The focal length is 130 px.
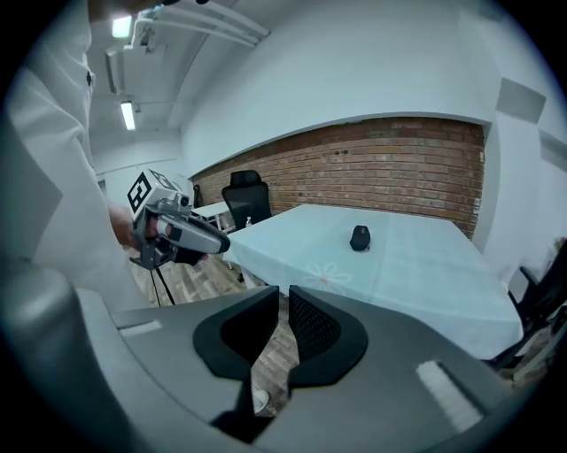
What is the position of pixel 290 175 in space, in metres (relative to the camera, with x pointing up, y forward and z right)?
(0.487, 1.355, 0.059)

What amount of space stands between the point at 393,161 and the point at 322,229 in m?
0.730

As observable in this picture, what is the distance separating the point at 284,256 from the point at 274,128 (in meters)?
1.326

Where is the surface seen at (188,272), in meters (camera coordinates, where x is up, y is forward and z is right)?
(-0.652, 1.460, -1.248)

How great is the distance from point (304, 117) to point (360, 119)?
48.1cm

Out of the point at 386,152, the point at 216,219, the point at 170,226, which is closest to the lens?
the point at 170,226

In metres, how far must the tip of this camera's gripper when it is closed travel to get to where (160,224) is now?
0.198

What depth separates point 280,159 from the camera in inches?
54.39

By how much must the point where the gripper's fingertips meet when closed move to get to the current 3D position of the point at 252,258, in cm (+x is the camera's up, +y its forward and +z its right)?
(-11.4, 47.7, -13.5)

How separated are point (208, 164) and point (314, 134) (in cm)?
217.1

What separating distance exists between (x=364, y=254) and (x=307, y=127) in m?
1.113

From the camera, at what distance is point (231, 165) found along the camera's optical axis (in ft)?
6.543

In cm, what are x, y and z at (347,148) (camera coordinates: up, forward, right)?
(59.0, 93.1, 50.4)

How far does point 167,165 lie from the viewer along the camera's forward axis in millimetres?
3033

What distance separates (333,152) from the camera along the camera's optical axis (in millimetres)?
1015

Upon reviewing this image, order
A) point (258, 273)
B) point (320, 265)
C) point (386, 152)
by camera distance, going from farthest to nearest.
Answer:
point (386, 152) → point (258, 273) → point (320, 265)

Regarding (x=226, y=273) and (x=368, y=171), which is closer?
(x=368, y=171)

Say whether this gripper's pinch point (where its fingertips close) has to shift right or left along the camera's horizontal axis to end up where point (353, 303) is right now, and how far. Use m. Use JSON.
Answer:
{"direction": "right", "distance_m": 0.049}

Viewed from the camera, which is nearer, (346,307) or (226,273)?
(346,307)

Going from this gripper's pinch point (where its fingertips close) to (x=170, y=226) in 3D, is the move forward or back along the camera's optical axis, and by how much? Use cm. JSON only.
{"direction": "forward", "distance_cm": 5.8}

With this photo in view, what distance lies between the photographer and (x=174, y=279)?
1316 mm

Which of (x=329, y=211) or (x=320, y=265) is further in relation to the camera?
(x=329, y=211)

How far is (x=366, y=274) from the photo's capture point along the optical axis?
36.9 cm

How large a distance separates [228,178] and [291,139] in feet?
4.531

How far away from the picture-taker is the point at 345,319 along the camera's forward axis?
0.182ft

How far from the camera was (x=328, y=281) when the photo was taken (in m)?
0.368

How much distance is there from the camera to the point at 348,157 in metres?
0.949
